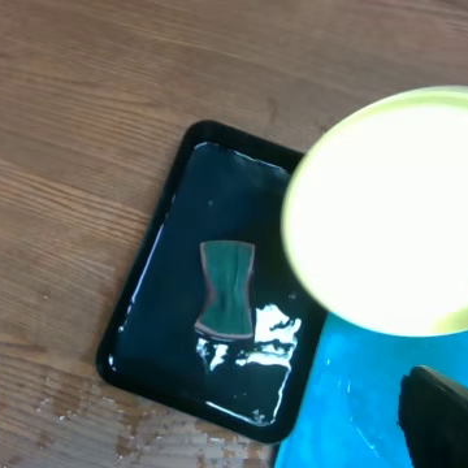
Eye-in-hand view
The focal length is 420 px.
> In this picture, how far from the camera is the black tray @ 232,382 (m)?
Around 0.405 m.
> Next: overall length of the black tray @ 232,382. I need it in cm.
It comes to about 27.7 cm.
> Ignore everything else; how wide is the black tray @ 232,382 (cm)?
Around 19.3 cm across.
